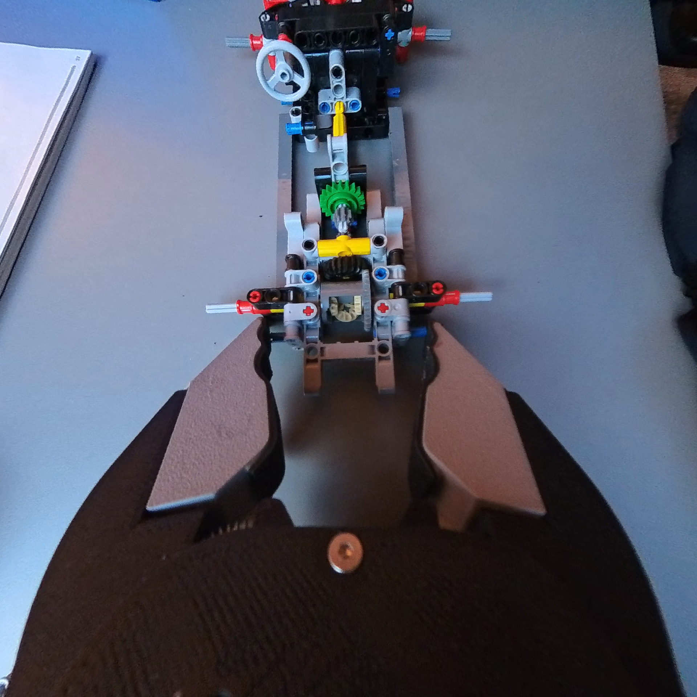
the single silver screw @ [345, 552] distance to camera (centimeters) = 5
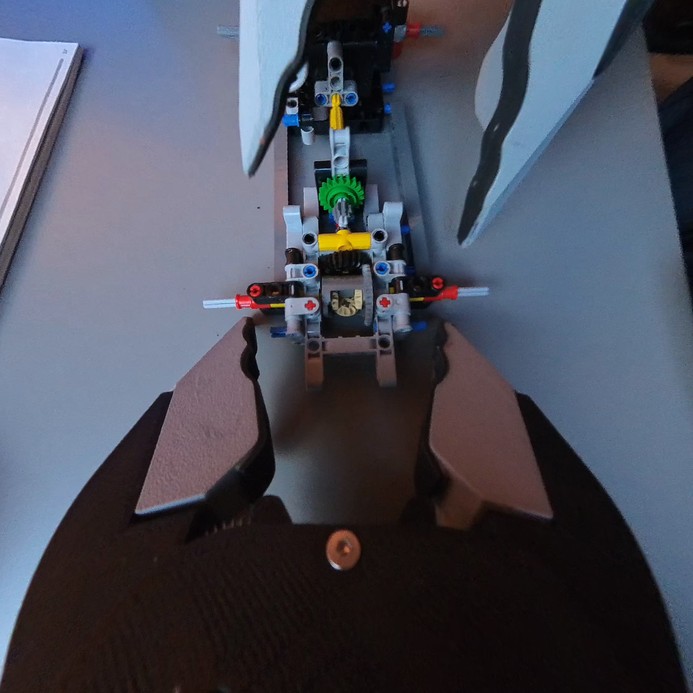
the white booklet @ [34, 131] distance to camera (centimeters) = 17
